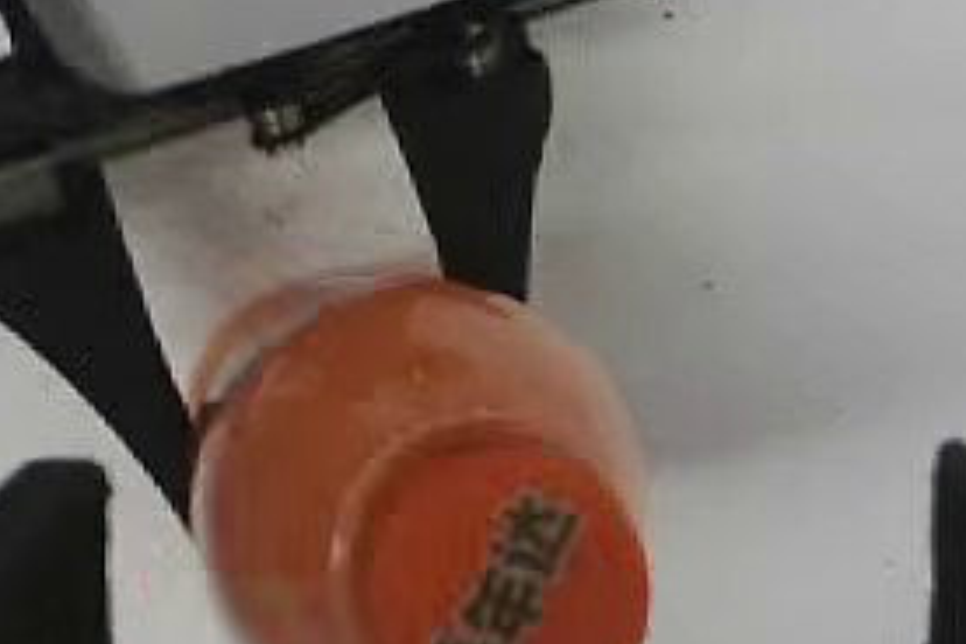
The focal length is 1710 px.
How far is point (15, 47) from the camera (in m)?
0.263
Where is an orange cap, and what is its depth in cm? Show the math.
Pixel: (498, 572)
Edges: (351, 589), (649, 589)
Span in pixels = 649 - 351 = 298 px
Actual span ≈ 3.0 cm
Distance = focal length * actual span / span in pixels = 1710 * 3.0 / 298 = 17.2 cm
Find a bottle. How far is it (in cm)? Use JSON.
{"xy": [421, 467], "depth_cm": 17.8}
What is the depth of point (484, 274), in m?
0.304
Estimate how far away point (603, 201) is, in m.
0.421
